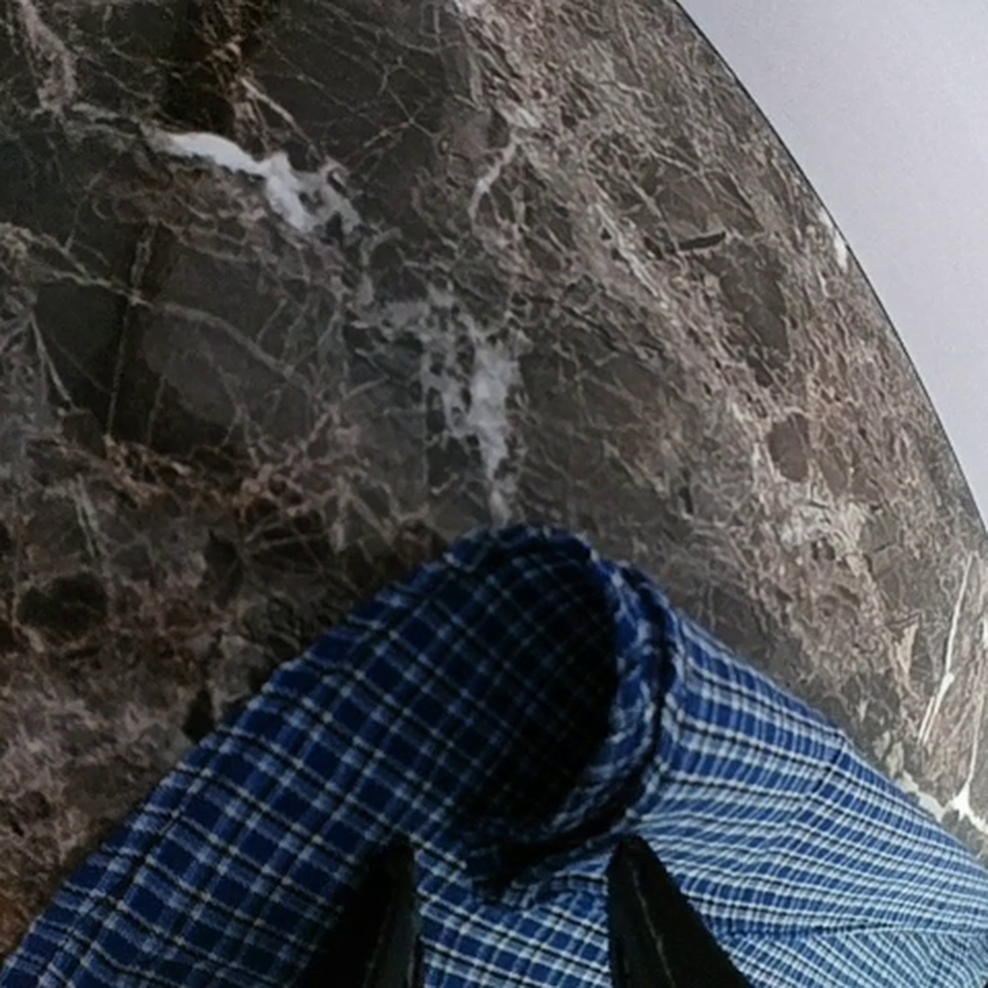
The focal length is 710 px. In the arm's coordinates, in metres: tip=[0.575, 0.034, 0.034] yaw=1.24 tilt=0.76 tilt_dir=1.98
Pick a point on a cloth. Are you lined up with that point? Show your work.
Cloth: pixel (520, 710)
Spot straight below the gripper: (506, 864)
Offset right in the image ≈ 0.005 m
Offset up in the image ≈ 0.023 m
Image right, in the arm's axes = (cos(yaw), sin(yaw)) = (cos(1.24), sin(1.24)) = (0.325, 0.946)
Image up, in the arm's axes = (-sin(yaw), cos(yaw)) = (-0.946, 0.325)
Move = offset right · image right + offset up · image up = 0.005 · (0.325, 0.946) + 0.023 · (-0.946, 0.325) = (-0.020, 0.012) m
New position = tip + move = (0.575, 0.034) + (-0.020, 0.012) = (0.555, 0.046) m
Distance to move = √((-0.020)² + 0.012²) = 0.023 m
Lined up (within 0.02 m)? 0.023 ≥ 0.02, so no
